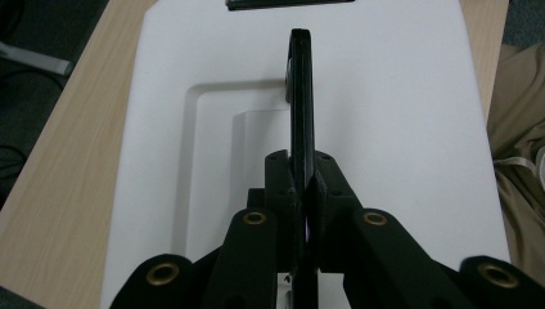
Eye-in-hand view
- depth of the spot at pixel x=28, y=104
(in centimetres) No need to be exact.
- ~131 centimetres.
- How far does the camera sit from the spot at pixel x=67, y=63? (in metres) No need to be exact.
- ~1.26 metres.
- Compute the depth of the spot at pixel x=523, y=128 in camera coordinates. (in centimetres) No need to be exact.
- ~43 centimetres.
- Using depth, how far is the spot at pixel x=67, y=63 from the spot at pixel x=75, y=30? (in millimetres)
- ~224 millimetres.
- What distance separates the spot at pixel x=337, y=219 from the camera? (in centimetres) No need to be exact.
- ~8 centimetres.
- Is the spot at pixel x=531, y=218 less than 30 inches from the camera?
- Yes.
